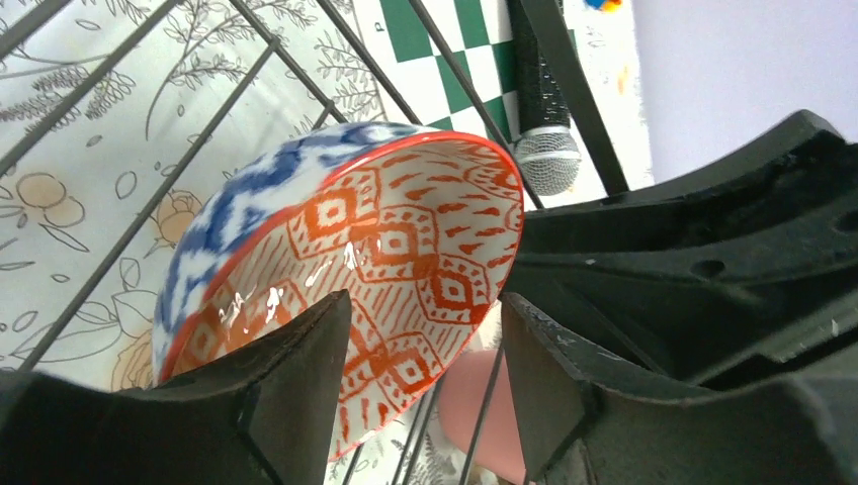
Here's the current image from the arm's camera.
(1) To keep away from the bowl located at x=373, y=211, should the gripper head left or head right?
Solution: right
(2) Which is true of the black microphone located at x=546, y=152 compared with the bowl located at x=373, y=211: it is farther from the camera, or it is closer to the camera?
Solution: farther
(3) Getting the black microphone located at x=546, y=152 to the bowl located at x=373, y=211 means moving it which way on screen, right or left?
Solution: left
